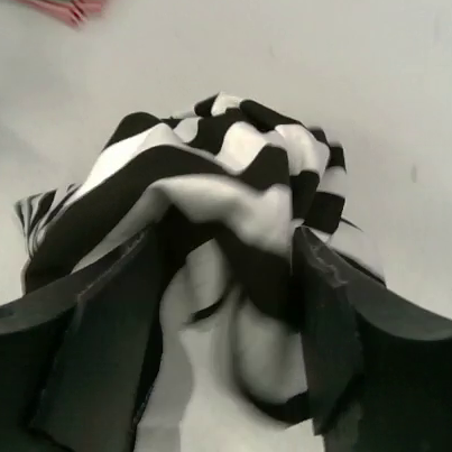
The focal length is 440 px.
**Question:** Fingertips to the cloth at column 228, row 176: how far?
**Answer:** 22 millimetres.

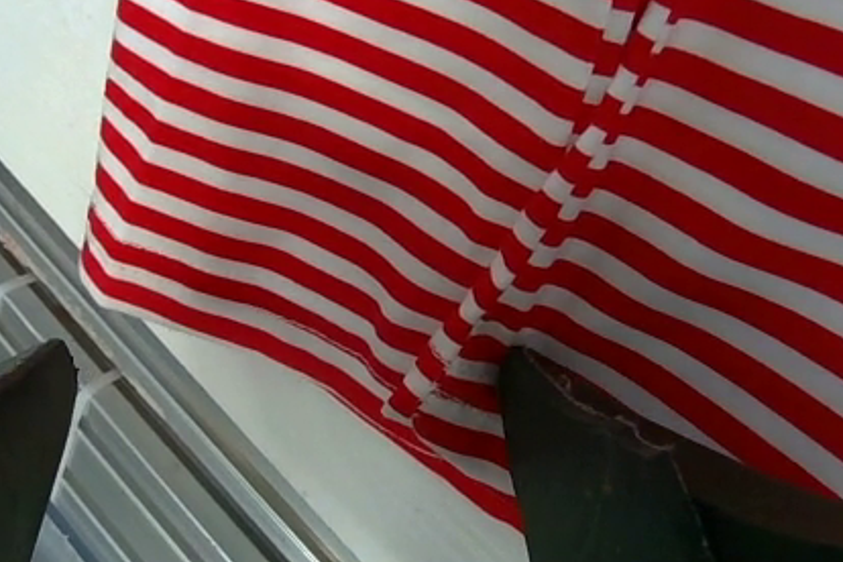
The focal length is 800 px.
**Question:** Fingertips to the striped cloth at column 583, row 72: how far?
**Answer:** 73 millimetres.

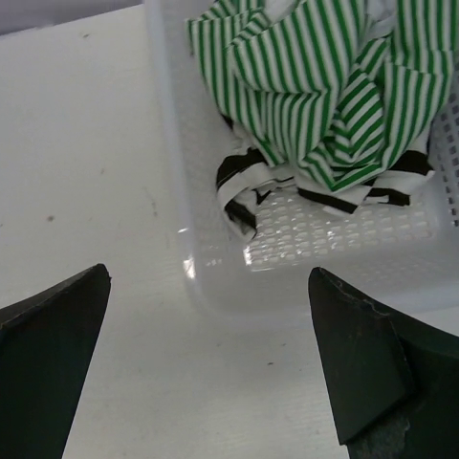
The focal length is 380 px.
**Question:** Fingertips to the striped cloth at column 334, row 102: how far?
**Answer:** 174 millimetres.

